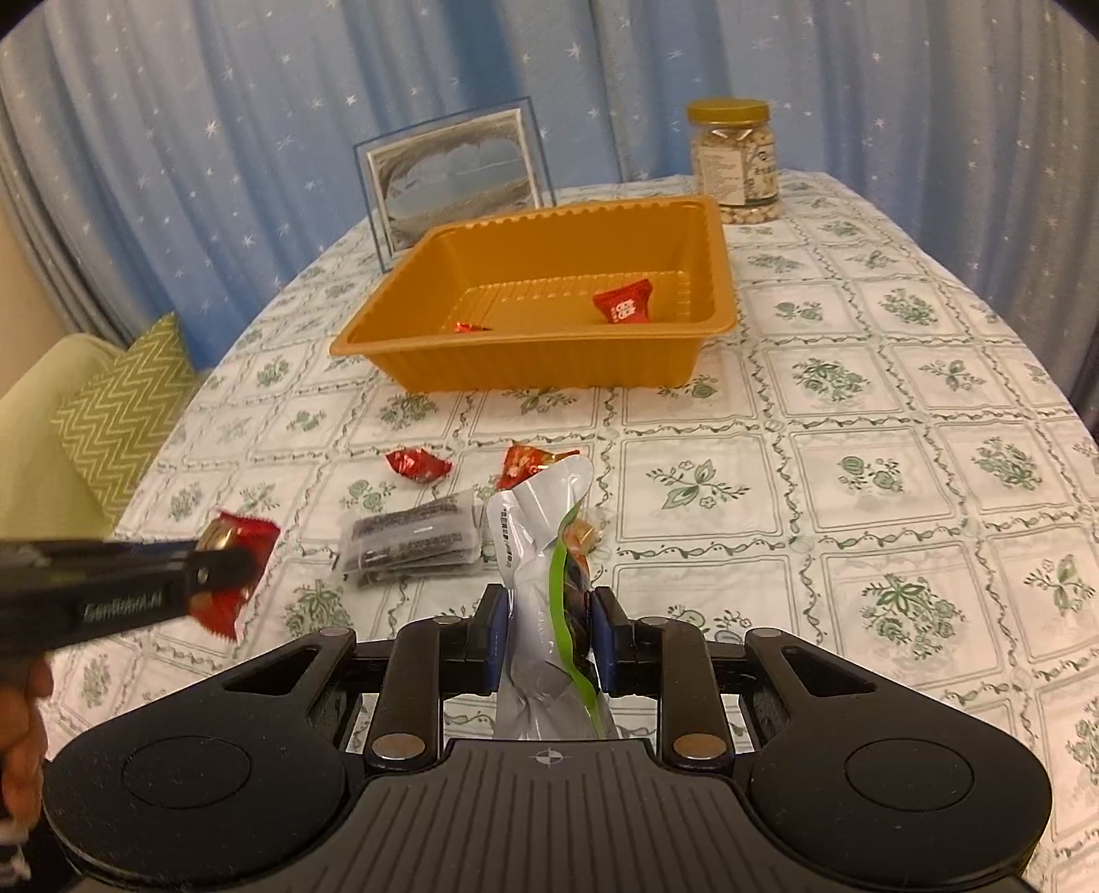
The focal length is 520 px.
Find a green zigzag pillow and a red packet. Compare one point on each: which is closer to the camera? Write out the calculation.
Green zigzag pillow: pixel (112, 426), depth ~ 75.0 cm
Red packet: pixel (417, 466), depth ~ 29.9 cm
Comparison: 29.9 < 75.0
Answer: red packet
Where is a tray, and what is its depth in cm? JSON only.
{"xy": [524, 277], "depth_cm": 46.0}
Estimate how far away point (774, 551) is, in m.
0.226
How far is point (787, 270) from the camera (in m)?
0.400
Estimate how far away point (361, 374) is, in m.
0.424
